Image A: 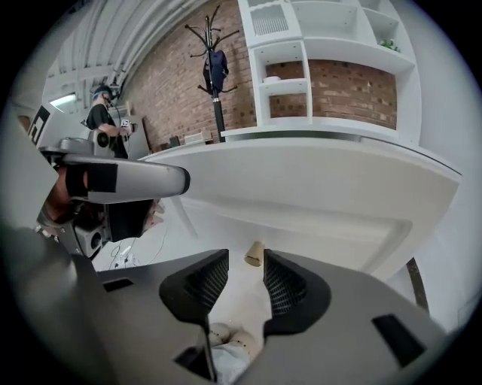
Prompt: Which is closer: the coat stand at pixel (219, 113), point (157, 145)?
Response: The coat stand at pixel (219, 113).

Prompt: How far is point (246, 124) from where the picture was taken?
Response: 0.932 metres.

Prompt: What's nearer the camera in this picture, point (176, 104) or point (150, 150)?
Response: Point (176, 104).

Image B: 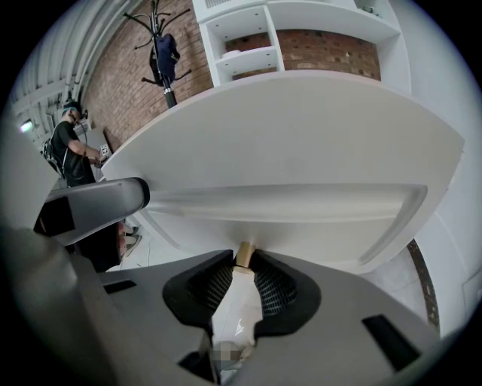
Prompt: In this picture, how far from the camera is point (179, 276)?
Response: 0.057 metres.

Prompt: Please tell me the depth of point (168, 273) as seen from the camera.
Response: 0.056 metres.

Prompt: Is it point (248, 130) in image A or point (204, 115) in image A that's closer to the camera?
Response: Point (248, 130) in image A.

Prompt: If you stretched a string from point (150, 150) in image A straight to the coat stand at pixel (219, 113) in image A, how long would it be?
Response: 2.004 metres.

